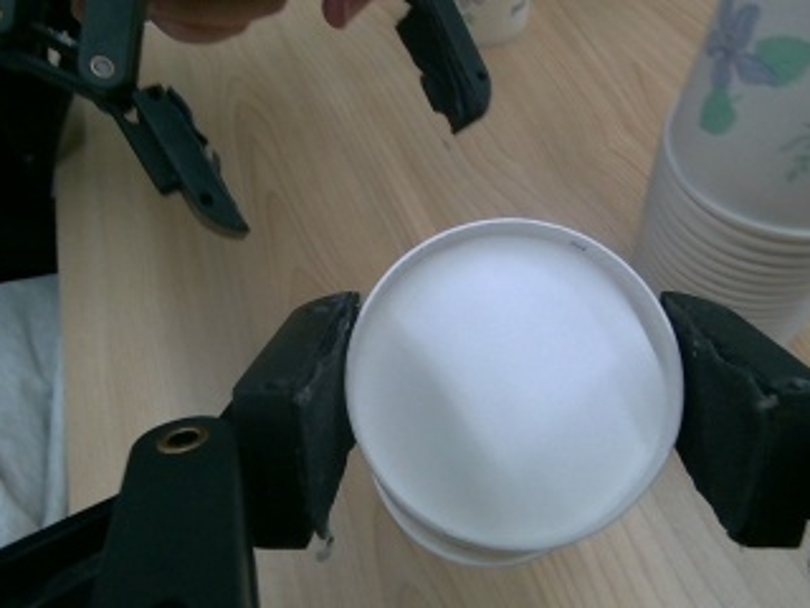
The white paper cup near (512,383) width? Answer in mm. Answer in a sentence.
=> For the white paper cup near (512,383), the width is 51mm.
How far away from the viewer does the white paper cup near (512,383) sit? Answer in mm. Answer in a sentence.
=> In camera coordinates, the white paper cup near (512,383) has a depth of 86mm.
